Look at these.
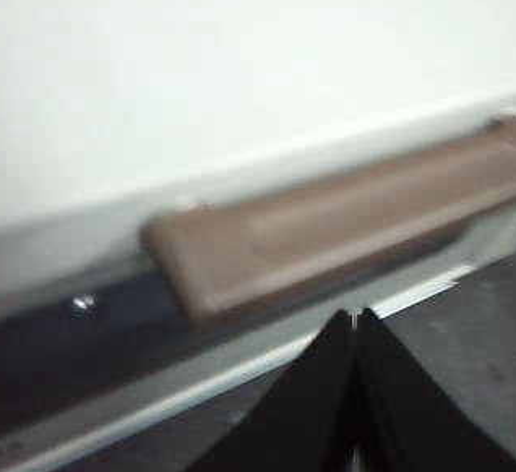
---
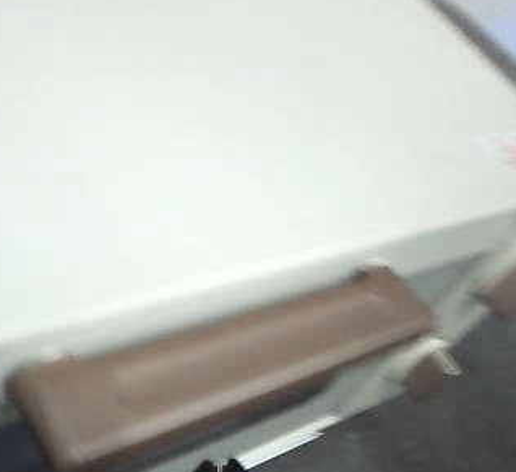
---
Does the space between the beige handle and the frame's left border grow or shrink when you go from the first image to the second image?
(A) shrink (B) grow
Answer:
(A)
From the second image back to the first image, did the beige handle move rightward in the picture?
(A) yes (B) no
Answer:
(A)
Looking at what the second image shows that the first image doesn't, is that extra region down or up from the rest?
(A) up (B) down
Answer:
(A)
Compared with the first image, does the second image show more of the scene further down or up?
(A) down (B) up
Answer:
(B)
